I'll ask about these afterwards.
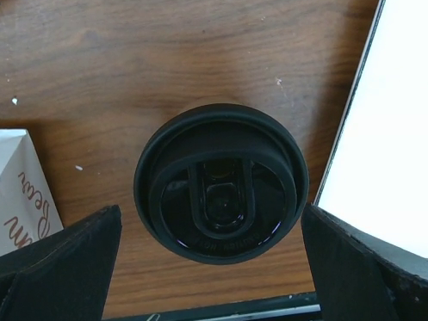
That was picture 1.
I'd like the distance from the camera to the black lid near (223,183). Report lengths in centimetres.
15.7cm.

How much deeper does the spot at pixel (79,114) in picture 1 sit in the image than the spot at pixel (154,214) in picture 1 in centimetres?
8.5cm.

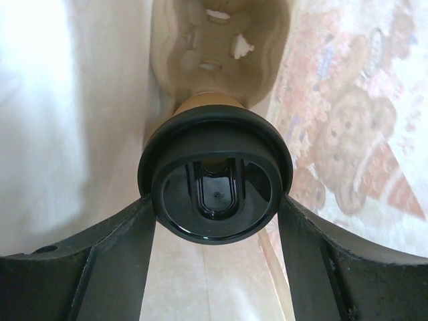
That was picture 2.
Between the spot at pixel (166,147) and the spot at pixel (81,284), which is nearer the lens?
The spot at pixel (81,284).

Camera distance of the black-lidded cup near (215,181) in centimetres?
13.1cm.

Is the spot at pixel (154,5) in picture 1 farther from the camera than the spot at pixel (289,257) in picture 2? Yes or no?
Yes.

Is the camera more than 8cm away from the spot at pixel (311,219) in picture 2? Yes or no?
Yes.

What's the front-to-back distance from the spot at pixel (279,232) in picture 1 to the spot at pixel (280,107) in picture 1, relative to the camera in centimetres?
8.1cm.

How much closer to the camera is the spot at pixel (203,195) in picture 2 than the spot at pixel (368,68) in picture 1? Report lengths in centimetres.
7.8cm.

